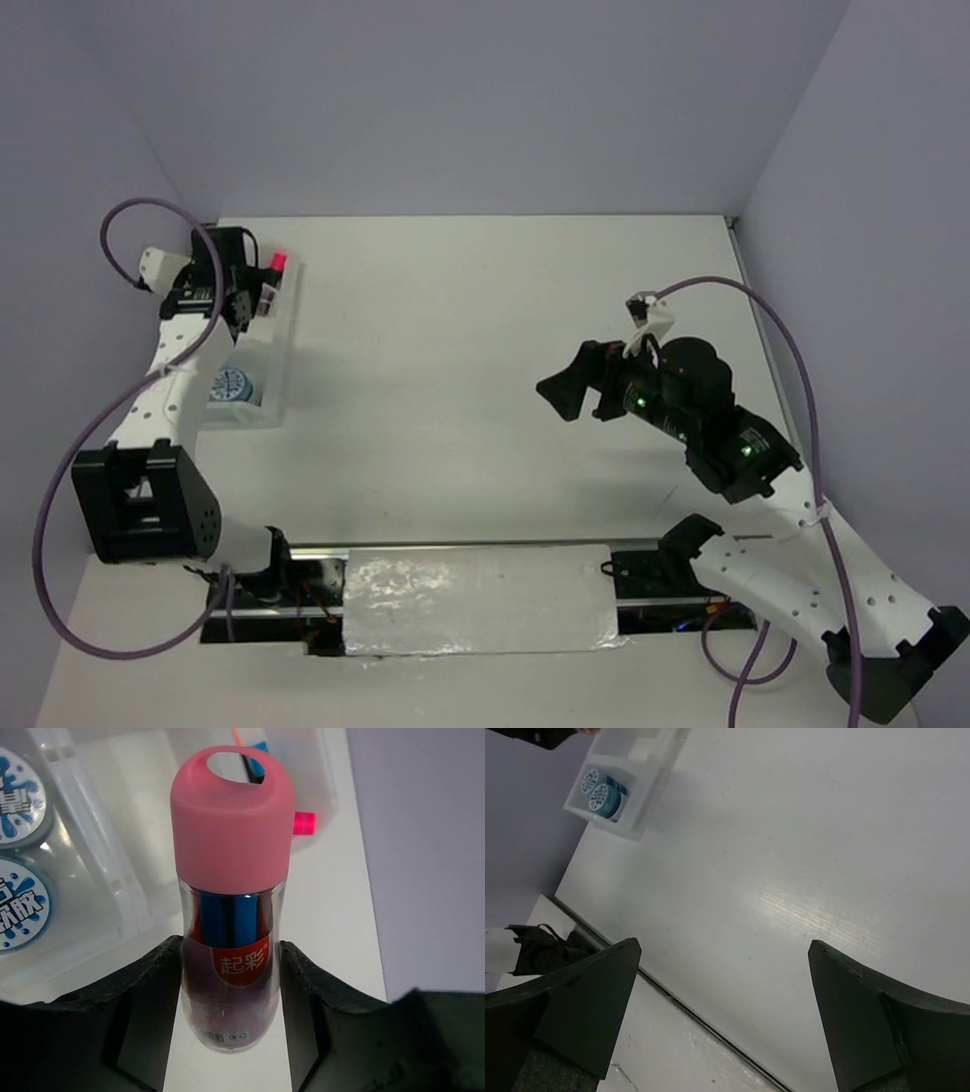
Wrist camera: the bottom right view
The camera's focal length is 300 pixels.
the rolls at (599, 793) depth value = 59 cm
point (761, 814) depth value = 46 cm
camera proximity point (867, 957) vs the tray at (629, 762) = point (867, 957)
